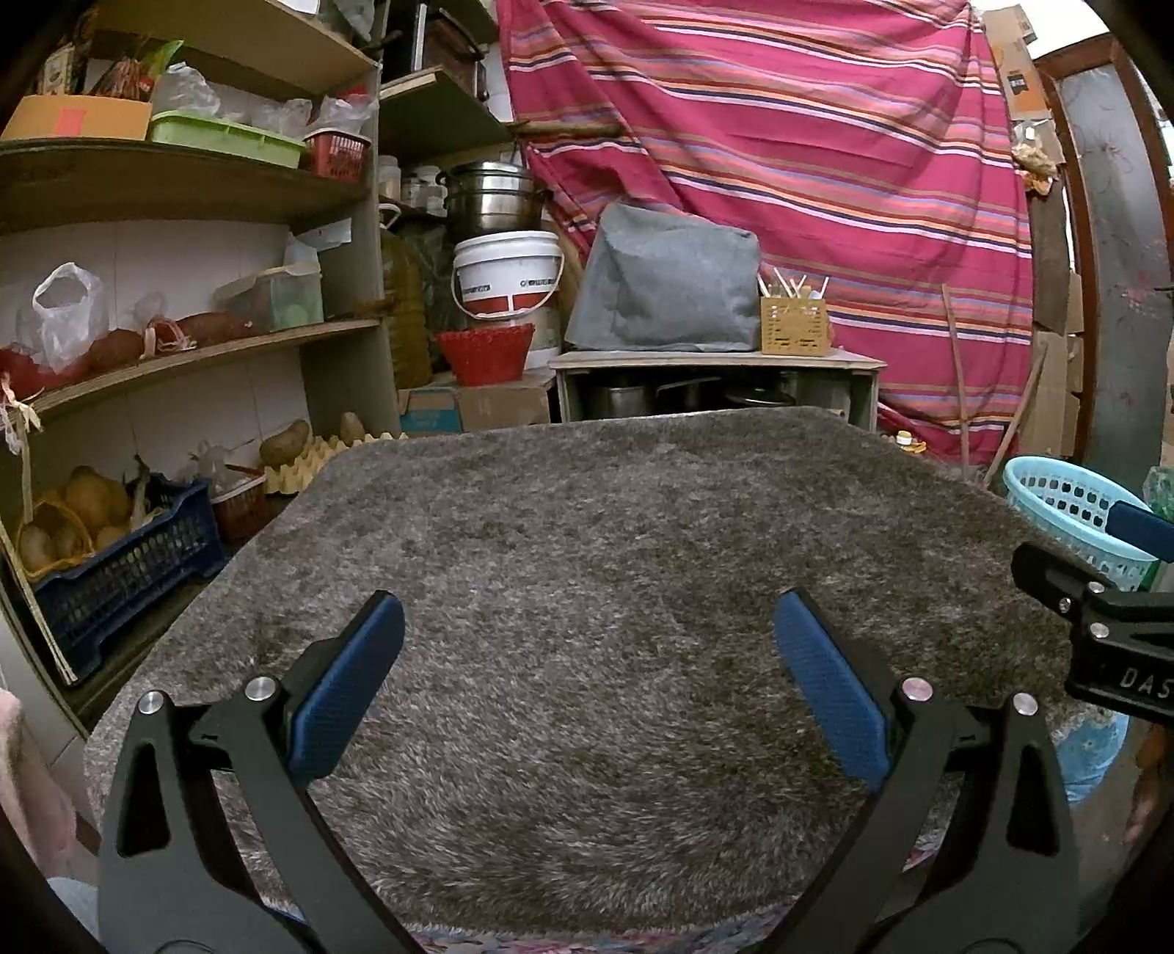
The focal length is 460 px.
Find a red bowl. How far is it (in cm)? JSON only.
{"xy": [483, 356], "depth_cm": 95.5}
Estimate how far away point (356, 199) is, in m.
0.769
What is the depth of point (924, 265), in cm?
107.4
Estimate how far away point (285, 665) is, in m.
0.205
